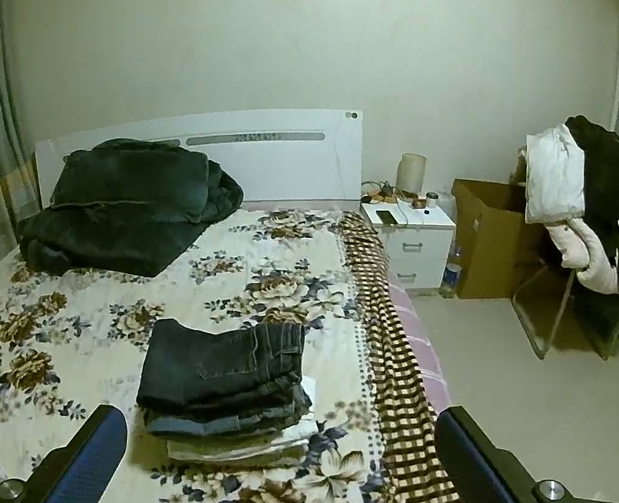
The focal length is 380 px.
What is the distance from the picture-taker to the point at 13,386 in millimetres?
737

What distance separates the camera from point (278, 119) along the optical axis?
1.770 m

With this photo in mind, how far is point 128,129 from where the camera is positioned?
5.575 feet

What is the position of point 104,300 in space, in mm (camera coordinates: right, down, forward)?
(-671, 147, 1096)

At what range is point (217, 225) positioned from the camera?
1.602 meters

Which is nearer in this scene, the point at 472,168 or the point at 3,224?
the point at 3,224

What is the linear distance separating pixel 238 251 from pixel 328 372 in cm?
68.5

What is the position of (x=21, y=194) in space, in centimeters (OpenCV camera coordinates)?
(-155.2, -37.4, 159.6)

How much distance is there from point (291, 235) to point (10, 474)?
1.291 metres

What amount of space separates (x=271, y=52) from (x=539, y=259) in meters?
1.751

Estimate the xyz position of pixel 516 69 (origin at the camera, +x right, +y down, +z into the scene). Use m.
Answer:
(1.193, -1.078, 1.742)

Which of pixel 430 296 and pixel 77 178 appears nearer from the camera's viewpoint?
pixel 77 178

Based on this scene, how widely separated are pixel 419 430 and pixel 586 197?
1339 mm

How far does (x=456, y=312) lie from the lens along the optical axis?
1914mm

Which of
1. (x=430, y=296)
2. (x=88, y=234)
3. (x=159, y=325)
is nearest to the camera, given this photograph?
(x=159, y=325)

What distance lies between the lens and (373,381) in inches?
33.43

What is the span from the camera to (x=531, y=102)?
6.055ft

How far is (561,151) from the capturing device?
143.2 centimetres

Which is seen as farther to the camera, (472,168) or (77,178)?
(472,168)

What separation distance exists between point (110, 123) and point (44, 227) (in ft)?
2.509

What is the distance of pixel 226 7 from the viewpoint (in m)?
1.508

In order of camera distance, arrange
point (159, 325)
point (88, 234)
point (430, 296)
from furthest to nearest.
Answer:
point (430, 296), point (88, 234), point (159, 325)

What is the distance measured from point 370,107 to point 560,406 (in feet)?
5.641
